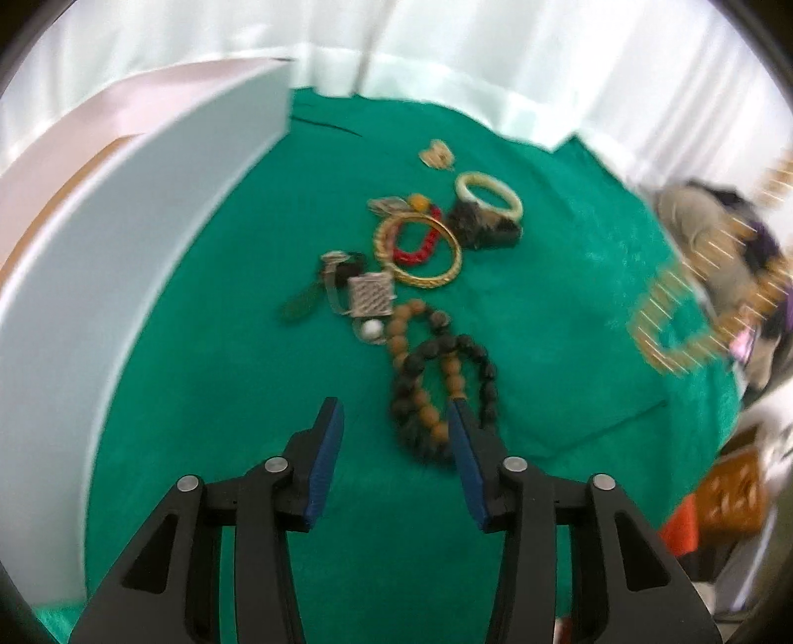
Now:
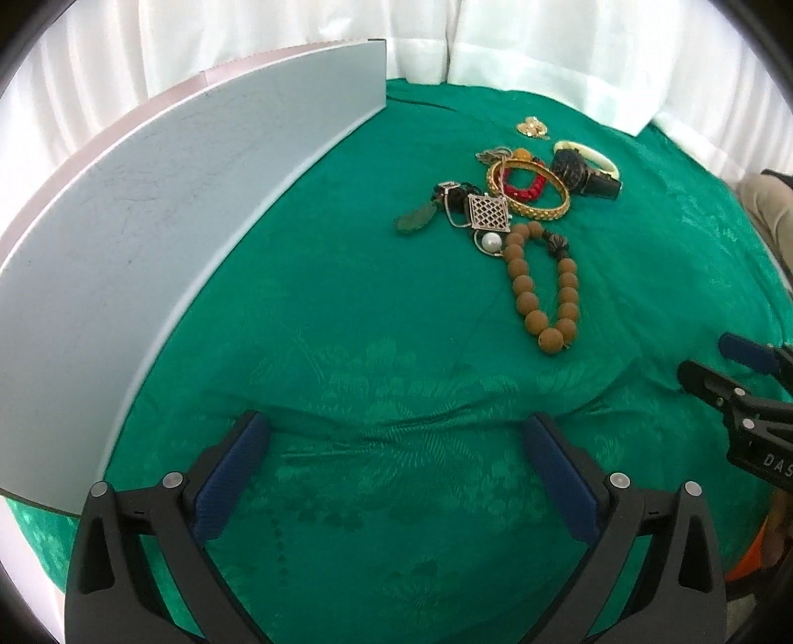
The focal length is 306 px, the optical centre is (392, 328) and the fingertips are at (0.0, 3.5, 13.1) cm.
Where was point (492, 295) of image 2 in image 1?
[371, 390]
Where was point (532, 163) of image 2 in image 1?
[426, 217]
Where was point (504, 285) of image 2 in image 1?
[383, 377]
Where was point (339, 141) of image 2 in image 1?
[234, 188]
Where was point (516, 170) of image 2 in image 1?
[409, 225]
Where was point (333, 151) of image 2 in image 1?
[227, 203]
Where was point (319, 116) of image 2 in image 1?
[214, 169]
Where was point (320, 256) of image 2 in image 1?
[207, 355]
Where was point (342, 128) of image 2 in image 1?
[239, 167]
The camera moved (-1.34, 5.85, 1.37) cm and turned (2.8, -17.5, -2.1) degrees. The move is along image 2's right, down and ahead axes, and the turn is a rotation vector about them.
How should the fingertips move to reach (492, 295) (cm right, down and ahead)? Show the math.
Match in image 1: (371, 390)
Lens distortion: small
Corrected for the turn = (371, 390) rotated by (-2.8, 17.5, 2.1) degrees = (464, 409)
Disparity in y = 409 - 295 = 114 px
Pixels from centre = 409 - 328 = 81 px
Depth = (focal length * move down - pixels from centre * move ahead) / disparity = (306 * 5.85 - 81 * 1.37) / 114 = (1790.1 - 110.97) / 114 = 1679.13 / 114 = 14.7 cm
Right of the camera: about 5.0 cm
Down from the camera: about -1.6 cm
From the fingertips = (right, down, depth) - fingertips = (5.0, -1.6, 14.7) - (0.0, 3.5, 13.1) = (5.0, -5.1, 1.6) cm
Between the fingers? no
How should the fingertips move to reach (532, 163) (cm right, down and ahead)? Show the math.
Match in image 1: (426, 217)
Lens distortion: too large to triangulate
Estimated depth: about 20.4 cm
Right of the camera: about 11.4 cm
Down from the camera: about -13.5 cm
From the fingertips = (right, down, depth) - fingertips = (11.4, -13.5, 20.4) - (0.0, 3.5, 13.1) = (11.4, -17.0, 7.3) cm
Between the fingers? no
